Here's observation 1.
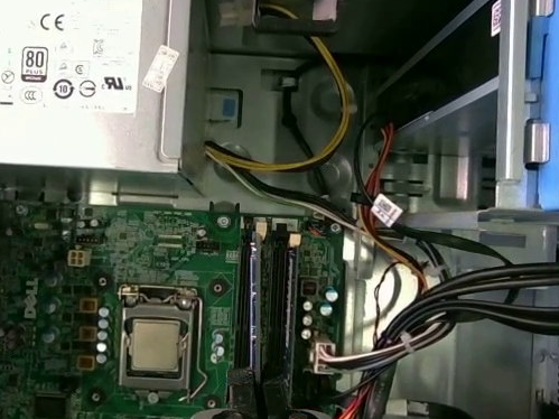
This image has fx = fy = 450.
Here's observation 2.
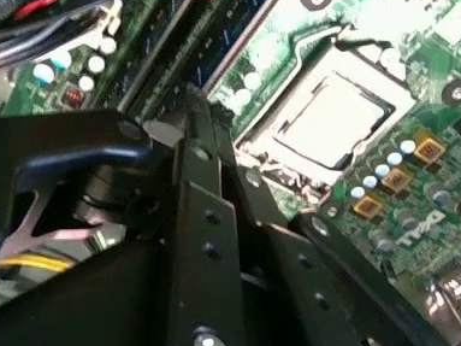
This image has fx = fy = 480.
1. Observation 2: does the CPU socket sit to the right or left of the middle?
right
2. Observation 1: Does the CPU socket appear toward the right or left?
left
